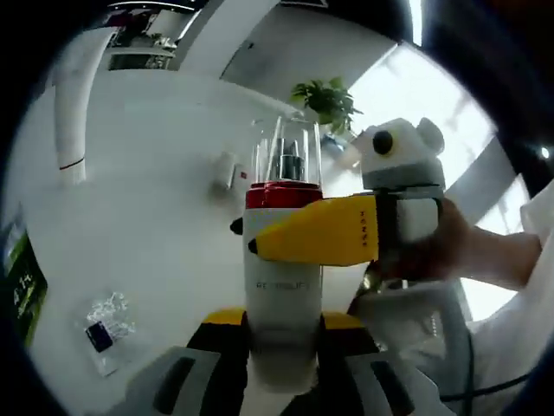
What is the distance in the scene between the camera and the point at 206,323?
0.081m

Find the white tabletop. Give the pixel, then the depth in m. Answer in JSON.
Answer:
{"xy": [156, 200], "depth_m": 0.178}

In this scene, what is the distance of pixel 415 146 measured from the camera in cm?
10.1

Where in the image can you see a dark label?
[104, 329]

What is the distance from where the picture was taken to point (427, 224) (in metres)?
0.069

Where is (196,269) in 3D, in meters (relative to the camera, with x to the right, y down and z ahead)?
(-0.090, 0.043, 0.165)

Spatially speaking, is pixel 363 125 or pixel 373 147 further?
pixel 363 125

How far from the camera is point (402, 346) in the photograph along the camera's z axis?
0.166 m

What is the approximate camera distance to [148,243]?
0.482 feet

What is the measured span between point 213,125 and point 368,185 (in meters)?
0.384

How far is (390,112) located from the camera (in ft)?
5.265

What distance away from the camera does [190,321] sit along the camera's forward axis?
131 mm

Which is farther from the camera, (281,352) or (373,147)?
(373,147)

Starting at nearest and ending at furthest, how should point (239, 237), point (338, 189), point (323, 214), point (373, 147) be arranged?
point (323, 214), point (373, 147), point (239, 237), point (338, 189)

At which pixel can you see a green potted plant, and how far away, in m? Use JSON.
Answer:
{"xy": [328, 103], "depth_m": 0.759}

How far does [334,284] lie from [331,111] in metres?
0.852

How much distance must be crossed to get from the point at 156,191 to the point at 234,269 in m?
0.138

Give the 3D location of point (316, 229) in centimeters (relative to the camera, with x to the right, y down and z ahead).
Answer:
(1.0, 0.1, 6.0)

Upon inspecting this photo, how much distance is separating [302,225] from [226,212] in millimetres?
194

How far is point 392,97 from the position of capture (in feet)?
4.937
